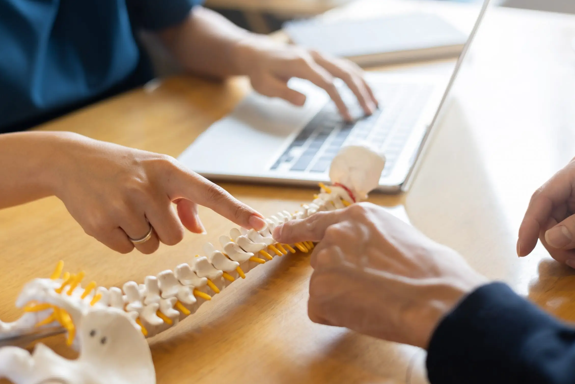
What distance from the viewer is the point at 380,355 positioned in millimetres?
570

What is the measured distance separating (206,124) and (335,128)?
0.75 feet

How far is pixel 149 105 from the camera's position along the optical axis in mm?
1177

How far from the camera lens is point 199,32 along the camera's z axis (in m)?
1.31

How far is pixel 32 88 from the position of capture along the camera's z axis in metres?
1.06

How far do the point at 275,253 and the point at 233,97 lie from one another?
0.59 meters

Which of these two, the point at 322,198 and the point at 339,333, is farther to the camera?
the point at 322,198

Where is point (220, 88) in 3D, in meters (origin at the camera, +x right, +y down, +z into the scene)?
(-0.13, -0.21, 1.26)

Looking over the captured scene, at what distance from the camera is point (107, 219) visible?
2.22ft

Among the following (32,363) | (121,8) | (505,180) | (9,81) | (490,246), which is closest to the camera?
(32,363)

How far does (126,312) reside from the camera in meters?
0.58

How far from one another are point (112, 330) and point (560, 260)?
47 centimetres

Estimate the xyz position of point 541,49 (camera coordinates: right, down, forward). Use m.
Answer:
(0.54, -0.30, 1.32)

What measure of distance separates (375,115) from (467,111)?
0.16 meters

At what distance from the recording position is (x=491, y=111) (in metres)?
1.08

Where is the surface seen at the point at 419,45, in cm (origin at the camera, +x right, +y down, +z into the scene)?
(27, -30, 130)

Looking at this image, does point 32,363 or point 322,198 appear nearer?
point 32,363

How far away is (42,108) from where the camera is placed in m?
1.09

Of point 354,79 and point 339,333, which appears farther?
point 354,79

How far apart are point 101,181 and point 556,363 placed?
473 mm

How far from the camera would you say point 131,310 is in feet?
1.89

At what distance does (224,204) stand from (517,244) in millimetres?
329

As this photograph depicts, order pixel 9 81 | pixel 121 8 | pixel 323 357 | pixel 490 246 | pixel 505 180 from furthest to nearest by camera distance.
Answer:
1. pixel 121 8
2. pixel 9 81
3. pixel 505 180
4. pixel 490 246
5. pixel 323 357
